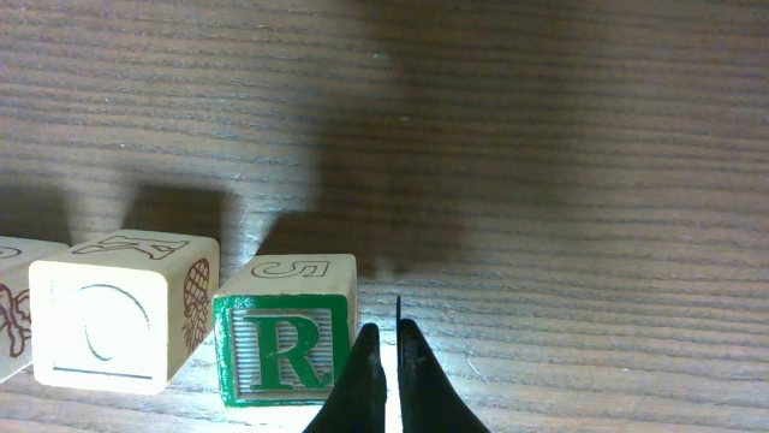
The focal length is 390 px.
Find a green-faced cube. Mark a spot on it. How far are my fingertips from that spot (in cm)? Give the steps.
Where the fingertips would meet: pixel (379, 358), depth ≈ 9.5 cm
Green-faced cube: pixel (284, 306), depth ≈ 8.6 cm
Forward = object depth − fingertip depth = 8.6 − 9.5 = -0.9 cm
Right of the fingertips ≈ -2.1 cm
Down from the fingertips ≈ -1.5 cm
Distance = √(forward² + right² + down²) = √((-0.9)² + (-2.1)² + (-1.5)²) = 2.7 cm
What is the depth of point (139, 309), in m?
0.085
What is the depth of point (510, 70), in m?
0.105
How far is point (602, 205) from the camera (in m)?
0.112
